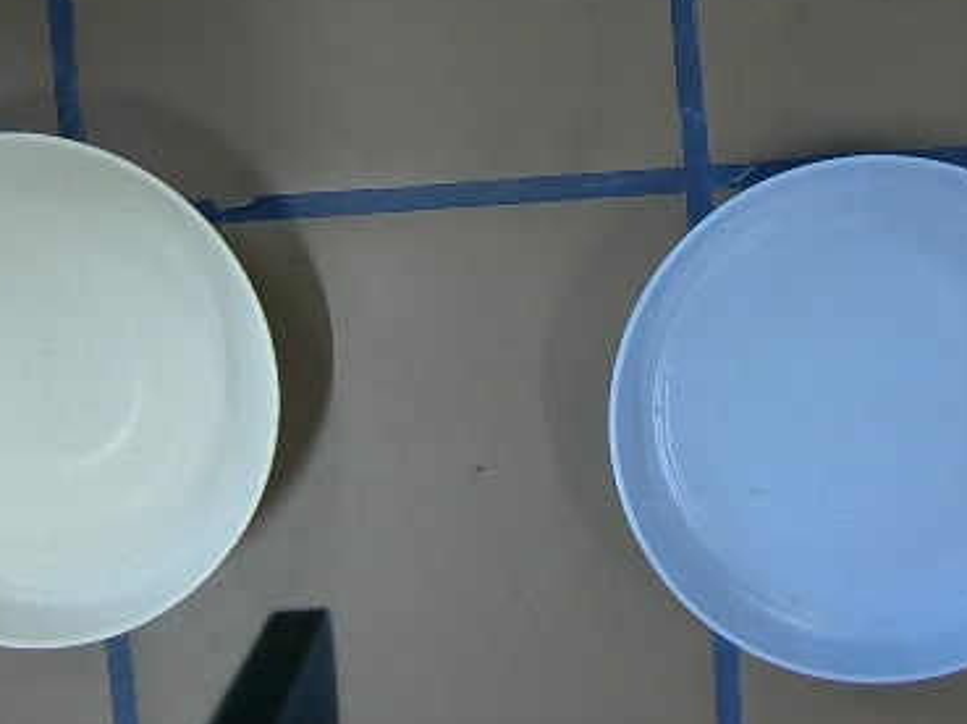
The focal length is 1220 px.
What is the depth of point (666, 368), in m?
0.47
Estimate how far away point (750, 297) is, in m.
0.47
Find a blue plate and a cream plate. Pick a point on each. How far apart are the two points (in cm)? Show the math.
Blue plate: pixel (876, 415), depth ≈ 47.4 cm
Cream plate: pixel (19, 389), depth ≈ 48.4 cm
Gap across the image ≈ 33.8 cm
Depth gap = 48.4 - 47.4 = 1.0 cm
Total distance = √(gap across the image² + depth gap²) = √(33.8² + 1.0²) = 33.8 cm
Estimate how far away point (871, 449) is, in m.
0.47
